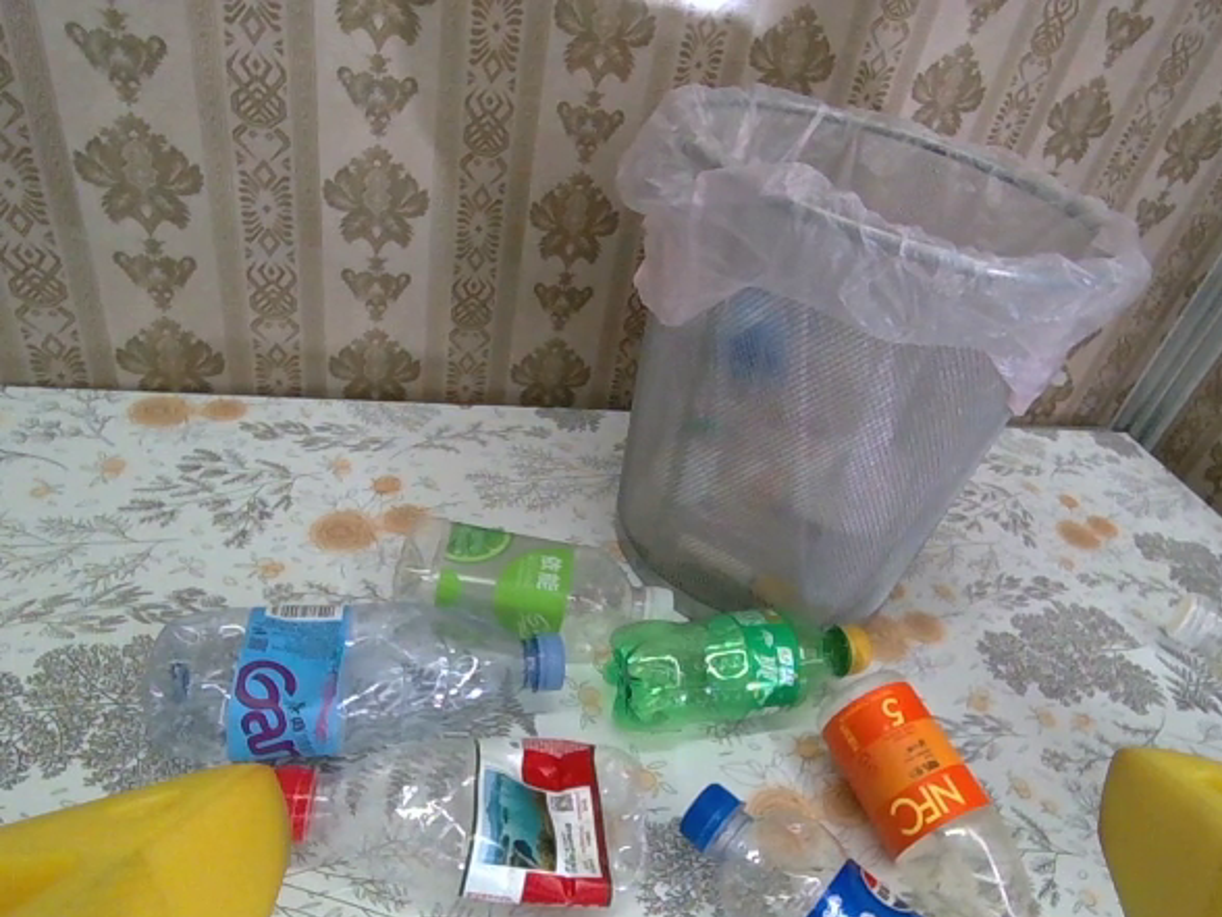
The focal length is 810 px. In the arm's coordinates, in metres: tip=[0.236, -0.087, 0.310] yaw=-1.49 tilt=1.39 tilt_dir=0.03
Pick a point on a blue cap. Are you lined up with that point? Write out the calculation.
Blue cap: pixel (711, 816)
Where the gripper would land if lowered straight down: below the image
Error right in the image ~ 0.073 m
Error up in the image ~ 0.164 m
Image right, in the arm's axes = (cos(yaw), sin(yaw)) = (cos(-1.49), sin(-1.49)) = (0.081, -0.997)
Image up, in the arm's axes = (-sin(yaw), cos(yaw)) = (0.997, 0.081)
Move = error right * image right + error up * image up = 0.073 * (0.081, -0.997) + 0.164 * (0.997, 0.081) = (0.169, -0.059) m
New position = tip + move = (0.236, -0.087) + (0.169, -0.059) = (0.405, -0.146) m
Length of the move = sqrt(0.169**2 + (-0.059)**2) = 0.179 m
Lined up (within 0.02 m)? 0.179 >= 0.02, so no
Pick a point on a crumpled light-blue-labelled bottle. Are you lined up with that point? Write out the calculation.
Crumpled light-blue-labelled bottle: pixel (314, 683)
Where the gripper would land if lowered straight down: below the image
Error right in the image ~ -0.121 m
Error up in the image ~ 0.202 m
Image right, in the arm's axes = (cos(yaw), sin(yaw)) = (cos(-1.49), sin(-1.49)) = (0.081, -0.997)
Image up, in the arm's axes = (-sin(yaw), cos(yaw)) = (0.997, 0.081)
Move = error right * image right + error up * image up = -0.121 * (0.081, -0.997) + 0.202 * (0.997, 0.081) = (0.192, 0.137) m
New position = tip + move = (0.236, -0.087) + (0.192, 0.137) = (0.428, 0.050) m
Length of the move = sqrt(0.192**2 + 0.137**2) = 0.236 m
Lined up (within 0.02 m)? 0.236 >= 0.02, so no
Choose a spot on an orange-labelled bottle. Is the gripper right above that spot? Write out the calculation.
Orange-labelled bottle: pixel (900, 766)
Where the gripper would land if lowered straight down: below the image
Error right in the image ~ 0.171 m
Error up in the image ~ 0.196 m
Image right, in the arm's axes = (cos(yaw), sin(yaw)) = (cos(-1.49), sin(-1.49)) = (0.081, -0.997)
Image up, in the arm's axes = (-sin(yaw), cos(yaw)) = (0.997, 0.081)
Move = error right * image right + error up * image up = 0.171 * (0.081, -0.997) + 0.196 * (0.997, 0.081) = (0.209, -0.155) m
New position = tip + move = (0.236, -0.087) + (0.209, -0.155) = (0.445, -0.242) m
Length of the move = sqrt(0.209**2 + (-0.155)**2) = 0.260 m
Lined up (within 0.02 m)? 0.260 >= 0.02, so no
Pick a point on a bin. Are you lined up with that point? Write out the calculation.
Bin: pixel (832, 468)
Where the gripper would land if lowered straight down: below the image
Error right in the image ~ 0.118 m
Error up in the image ~ 0.305 m
Image right, in the arm's axes = (cos(yaw), sin(yaw)) = (cos(-1.49), sin(-1.49)) = (0.081, -0.997)
Image up, in the arm's axes = (-sin(yaw), cos(yaw)) = (0.997, 0.081)
Move = error right * image right + error up * image up = 0.118 * (0.081, -0.997) + 0.305 * (0.997, 0.081) = (0.314, -0.093) m
New position = tip + move = (0.236, -0.087) + (0.314, -0.093) = (0.550, -0.180) m
Length of the move = sqrt(0.314**2 + (-0.093)**2) = 0.327 m
Lined up (within 0.02 m)? 0.327 >= 0.02, so no
